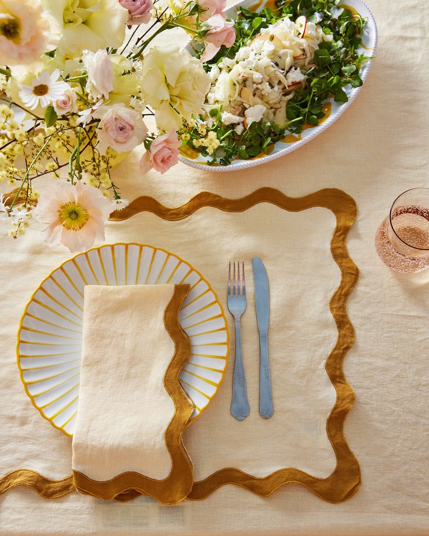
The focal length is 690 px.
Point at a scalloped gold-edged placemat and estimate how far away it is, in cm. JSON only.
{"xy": [334, 362], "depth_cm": 93.0}
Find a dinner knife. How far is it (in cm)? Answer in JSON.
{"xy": [263, 335], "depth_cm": 93.9}
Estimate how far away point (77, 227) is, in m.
0.760
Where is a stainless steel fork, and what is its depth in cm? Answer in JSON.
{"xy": [238, 364], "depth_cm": 92.3}
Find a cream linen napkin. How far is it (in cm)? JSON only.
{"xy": [132, 393], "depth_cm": 88.6}
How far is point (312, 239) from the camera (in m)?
0.994
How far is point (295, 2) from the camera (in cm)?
104.0
